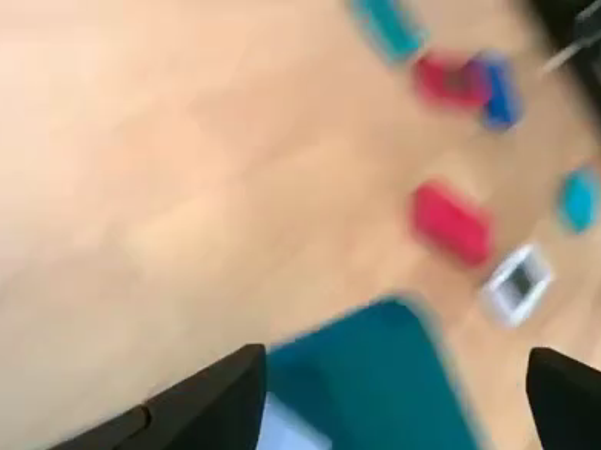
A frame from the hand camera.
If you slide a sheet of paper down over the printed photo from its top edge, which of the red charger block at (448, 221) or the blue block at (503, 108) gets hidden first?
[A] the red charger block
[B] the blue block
B
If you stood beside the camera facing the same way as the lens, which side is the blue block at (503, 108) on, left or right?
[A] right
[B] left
A
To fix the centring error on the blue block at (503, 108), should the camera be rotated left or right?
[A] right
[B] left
A
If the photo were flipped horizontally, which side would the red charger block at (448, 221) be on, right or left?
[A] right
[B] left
B
